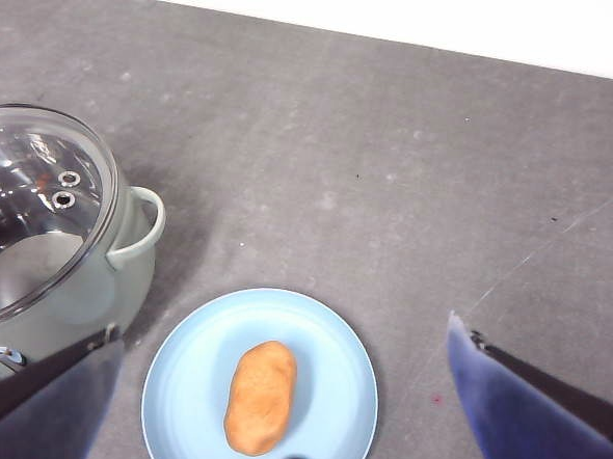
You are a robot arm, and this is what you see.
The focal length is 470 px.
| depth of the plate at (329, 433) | 402 mm |
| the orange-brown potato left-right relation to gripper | left |
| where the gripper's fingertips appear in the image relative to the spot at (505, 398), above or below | above |
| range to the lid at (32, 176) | 460 mm |
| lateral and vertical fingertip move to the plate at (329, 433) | 36 mm to the right / 221 mm down |
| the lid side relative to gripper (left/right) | left |
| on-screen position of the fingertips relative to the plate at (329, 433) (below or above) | above |
